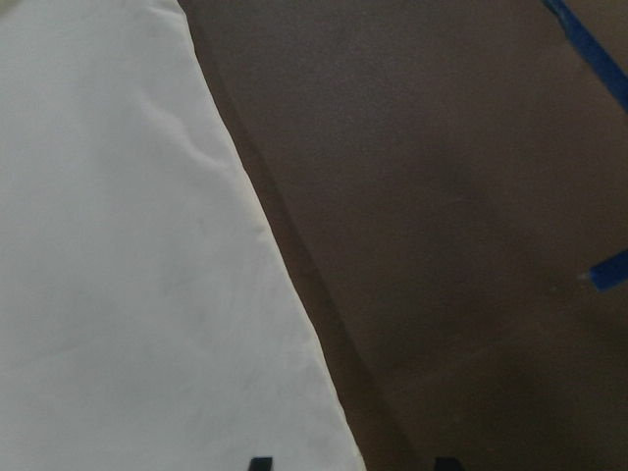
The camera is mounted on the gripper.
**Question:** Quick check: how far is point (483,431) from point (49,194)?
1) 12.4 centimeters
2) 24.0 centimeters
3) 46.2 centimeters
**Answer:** 2)

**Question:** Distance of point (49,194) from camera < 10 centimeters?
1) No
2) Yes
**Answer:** 1)

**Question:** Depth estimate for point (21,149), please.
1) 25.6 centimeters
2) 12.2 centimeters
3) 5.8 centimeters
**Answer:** 1)

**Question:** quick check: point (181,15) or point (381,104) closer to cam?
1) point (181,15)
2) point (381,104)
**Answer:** 2)

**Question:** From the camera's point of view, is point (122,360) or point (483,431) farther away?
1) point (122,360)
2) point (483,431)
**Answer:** 1)

